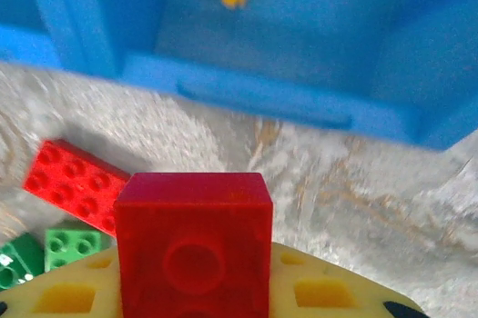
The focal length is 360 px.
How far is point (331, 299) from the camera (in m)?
0.072
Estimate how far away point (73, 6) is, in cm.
12.4
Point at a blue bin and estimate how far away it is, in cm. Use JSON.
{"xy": [356, 37], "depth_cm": 19.6}
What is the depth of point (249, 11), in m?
0.202
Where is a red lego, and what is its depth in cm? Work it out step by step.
Position in the image: (194, 231)
Opposite edges: (119, 259), (269, 259)
Apparent size = 269 - 119 = 150 px
Real size: about 3.0 cm
Depth = focal length * real size / apparent size = 360 * 3.0 / 150 = 7.2 cm
